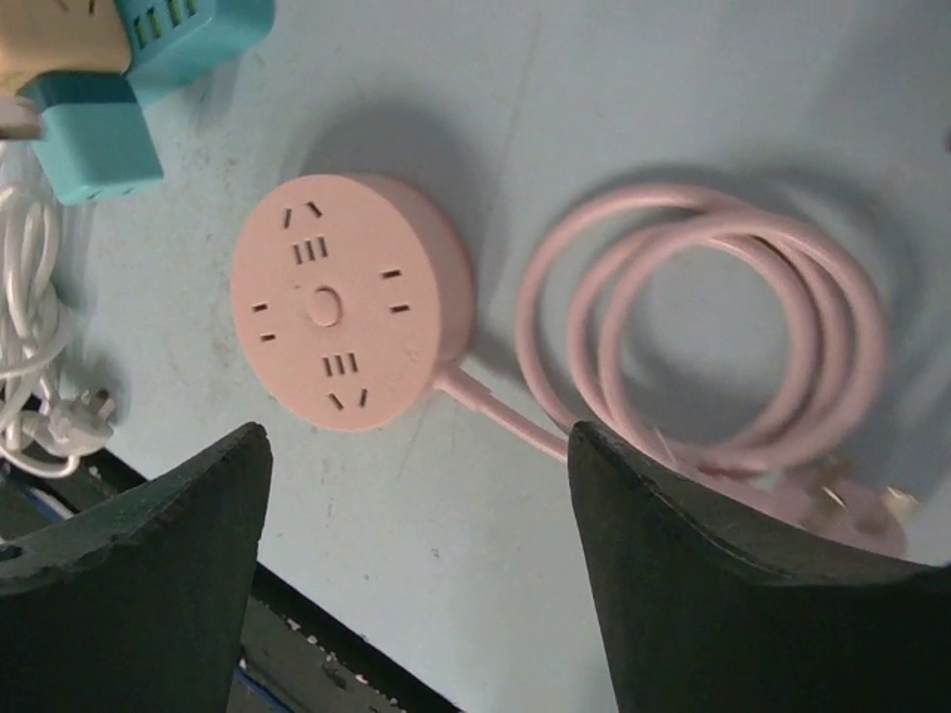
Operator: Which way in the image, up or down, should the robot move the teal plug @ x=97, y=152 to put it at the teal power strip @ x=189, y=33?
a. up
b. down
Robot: a. up
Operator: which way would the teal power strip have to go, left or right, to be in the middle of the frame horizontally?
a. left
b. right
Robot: b. right
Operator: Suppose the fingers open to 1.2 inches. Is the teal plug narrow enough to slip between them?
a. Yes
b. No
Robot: b. No
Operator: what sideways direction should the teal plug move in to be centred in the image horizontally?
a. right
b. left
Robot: a. right
